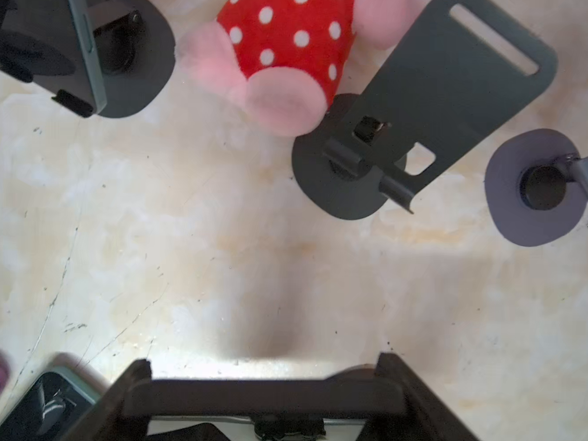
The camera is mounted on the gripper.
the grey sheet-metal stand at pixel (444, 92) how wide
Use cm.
5.6 cm.
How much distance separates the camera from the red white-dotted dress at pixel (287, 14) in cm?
15.2 cm.
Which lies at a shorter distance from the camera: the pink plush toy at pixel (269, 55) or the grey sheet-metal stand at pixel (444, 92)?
The grey sheet-metal stand.
